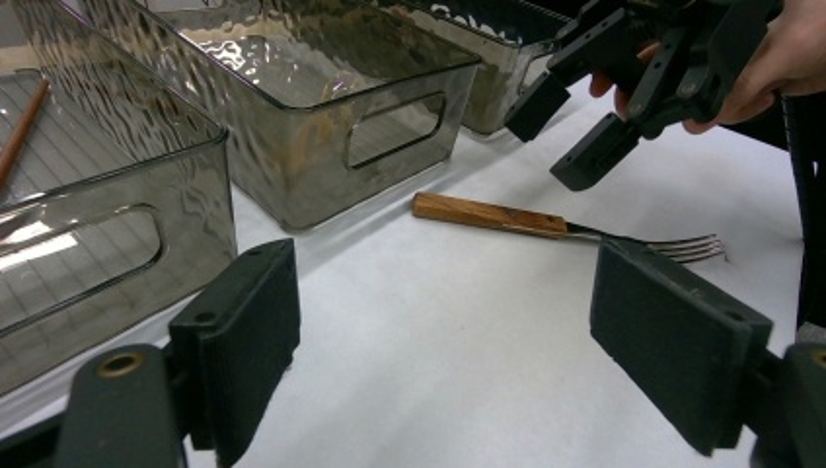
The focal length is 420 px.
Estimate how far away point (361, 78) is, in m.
0.36
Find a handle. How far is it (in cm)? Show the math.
Location: (435, 207)
Edges: (413, 203), (566, 228)
Size in pixels = √((566 - 413)² + (228 - 203)²) = 155 px
True size ≈ 9.9 cm
Distance = focal length × true size / size in pixels = 420 × 9.9 / 155 = 26.8 cm
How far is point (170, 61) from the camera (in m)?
0.24
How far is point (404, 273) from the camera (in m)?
0.23
